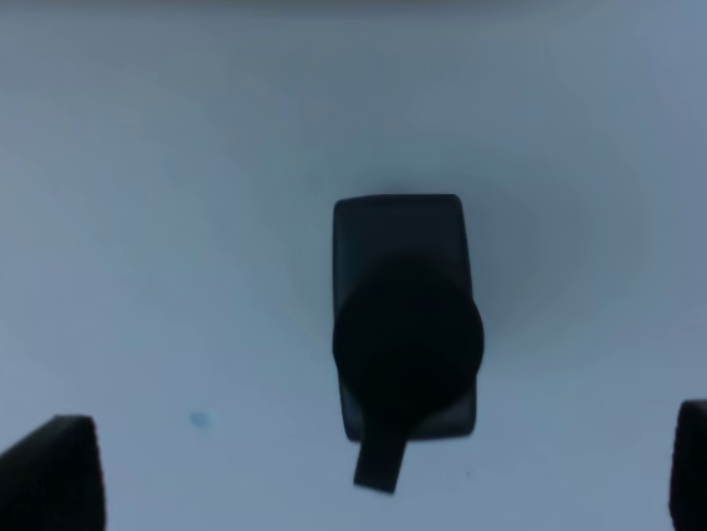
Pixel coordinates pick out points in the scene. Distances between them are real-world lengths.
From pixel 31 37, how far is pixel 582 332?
10.10 inches

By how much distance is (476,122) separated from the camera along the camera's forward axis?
0.318 m

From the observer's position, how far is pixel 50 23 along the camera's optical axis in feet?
1.023

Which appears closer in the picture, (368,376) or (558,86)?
(368,376)

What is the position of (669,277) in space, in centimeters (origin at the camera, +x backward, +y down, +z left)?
(-31.9, 0.5, -13.3)

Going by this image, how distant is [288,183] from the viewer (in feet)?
1.030

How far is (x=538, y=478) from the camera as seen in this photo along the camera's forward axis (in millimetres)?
314

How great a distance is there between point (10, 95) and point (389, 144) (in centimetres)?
15.5

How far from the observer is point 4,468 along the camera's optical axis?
0.318 feet

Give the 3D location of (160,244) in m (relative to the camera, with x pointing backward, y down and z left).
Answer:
(-0.311, -0.009, 0.079)

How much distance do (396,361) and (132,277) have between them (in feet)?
0.548

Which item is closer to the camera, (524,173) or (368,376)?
(368,376)

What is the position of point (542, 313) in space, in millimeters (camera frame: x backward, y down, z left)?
(-316, 20, -79)

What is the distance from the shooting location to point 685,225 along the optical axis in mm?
320

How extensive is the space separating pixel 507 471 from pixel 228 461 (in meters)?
0.114

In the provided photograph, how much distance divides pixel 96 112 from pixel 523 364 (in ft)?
0.670

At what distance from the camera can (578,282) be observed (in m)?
0.318

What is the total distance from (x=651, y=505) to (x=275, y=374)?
0.165 meters

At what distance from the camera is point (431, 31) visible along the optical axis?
319 mm

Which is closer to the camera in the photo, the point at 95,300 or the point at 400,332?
the point at 400,332

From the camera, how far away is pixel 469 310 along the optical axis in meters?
0.181
